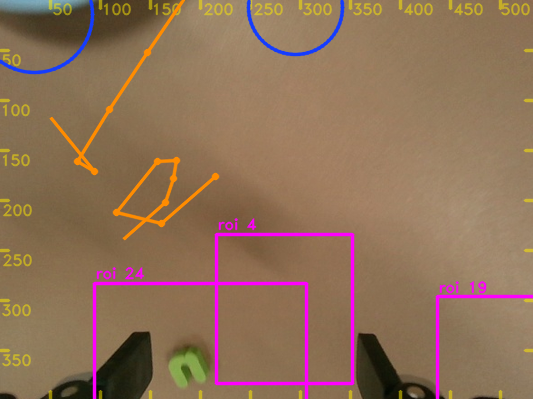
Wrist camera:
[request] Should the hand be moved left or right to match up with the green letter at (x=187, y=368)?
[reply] left
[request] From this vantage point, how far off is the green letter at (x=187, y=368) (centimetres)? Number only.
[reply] 24.2
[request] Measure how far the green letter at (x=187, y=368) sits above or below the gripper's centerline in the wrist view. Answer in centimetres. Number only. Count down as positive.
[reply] 4.6
